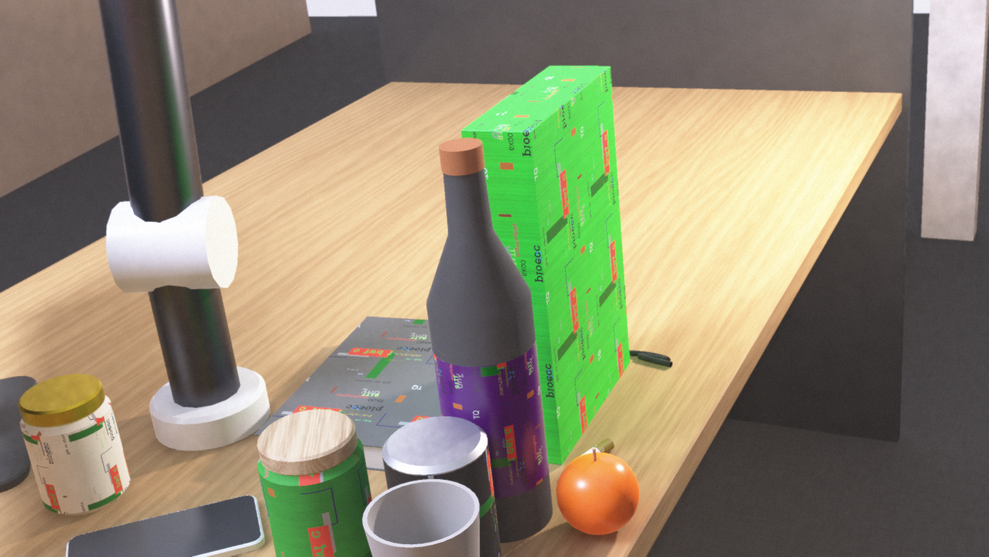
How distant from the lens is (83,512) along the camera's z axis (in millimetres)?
1011

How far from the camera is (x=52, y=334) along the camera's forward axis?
4.478 feet

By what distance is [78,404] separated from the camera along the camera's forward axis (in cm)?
98.5

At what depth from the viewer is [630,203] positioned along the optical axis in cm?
155.6

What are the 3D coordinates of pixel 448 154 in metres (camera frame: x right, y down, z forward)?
(-0.031, -0.083, 0.827)

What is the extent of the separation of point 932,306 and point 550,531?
186.2cm

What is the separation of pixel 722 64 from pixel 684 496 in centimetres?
70.8

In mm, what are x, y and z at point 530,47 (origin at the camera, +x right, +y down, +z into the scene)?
(63, -398, 2112)

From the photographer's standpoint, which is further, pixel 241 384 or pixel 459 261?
pixel 241 384

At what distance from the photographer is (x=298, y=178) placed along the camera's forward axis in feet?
5.88

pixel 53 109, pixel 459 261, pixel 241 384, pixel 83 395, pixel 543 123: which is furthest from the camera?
pixel 53 109

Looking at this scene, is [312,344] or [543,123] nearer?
[543,123]

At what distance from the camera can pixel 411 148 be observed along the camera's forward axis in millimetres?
1872

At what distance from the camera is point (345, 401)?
1.10 meters

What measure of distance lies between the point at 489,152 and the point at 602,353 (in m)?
0.25

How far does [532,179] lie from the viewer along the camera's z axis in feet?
3.00

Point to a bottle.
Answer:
[489, 346]

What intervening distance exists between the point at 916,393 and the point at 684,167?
0.86m
